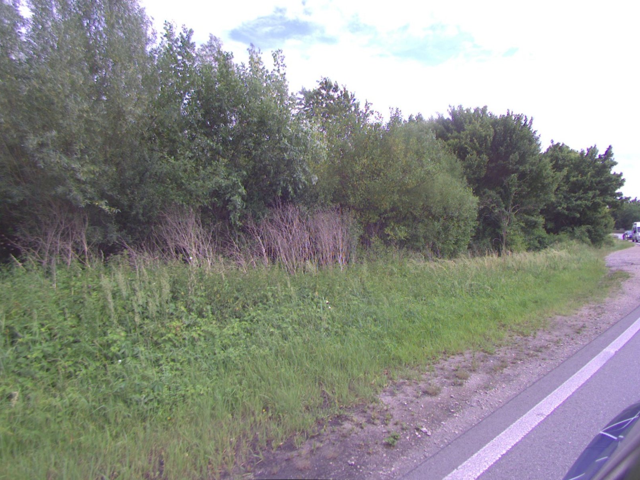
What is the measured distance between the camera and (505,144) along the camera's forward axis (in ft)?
79.5

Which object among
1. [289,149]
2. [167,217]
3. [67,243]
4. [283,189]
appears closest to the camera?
[67,243]

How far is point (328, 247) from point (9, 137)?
22.5 ft

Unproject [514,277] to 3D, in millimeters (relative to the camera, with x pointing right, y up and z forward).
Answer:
(5501, -1013, 11708)

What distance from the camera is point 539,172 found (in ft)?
77.9

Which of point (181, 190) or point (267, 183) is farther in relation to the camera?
point (267, 183)

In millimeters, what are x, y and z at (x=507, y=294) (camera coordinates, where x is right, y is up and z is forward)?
(4372, -1232, 9644)

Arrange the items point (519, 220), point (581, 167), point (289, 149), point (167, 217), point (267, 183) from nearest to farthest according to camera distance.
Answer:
point (167, 217)
point (289, 149)
point (267, 183)
point (519, 220)
point (581, 167)

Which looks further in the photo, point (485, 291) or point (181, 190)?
point (485, 291)

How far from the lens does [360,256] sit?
38.5 ft

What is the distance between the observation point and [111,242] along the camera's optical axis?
807cm

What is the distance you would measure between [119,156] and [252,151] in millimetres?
2910

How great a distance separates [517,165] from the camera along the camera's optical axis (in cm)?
2409

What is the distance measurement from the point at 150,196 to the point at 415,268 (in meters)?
6.88

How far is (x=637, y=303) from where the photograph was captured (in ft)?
29.7

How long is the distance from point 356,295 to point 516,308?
10.1ft

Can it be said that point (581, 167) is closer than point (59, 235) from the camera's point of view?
No

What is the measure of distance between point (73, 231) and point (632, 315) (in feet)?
33.7

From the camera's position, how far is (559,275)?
13985mm

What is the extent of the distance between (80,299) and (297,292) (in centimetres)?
336

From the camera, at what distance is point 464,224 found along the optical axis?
16.3m

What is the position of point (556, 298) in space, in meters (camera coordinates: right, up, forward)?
(5.17, -1.24, 9.12)

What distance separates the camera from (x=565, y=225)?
121 ft
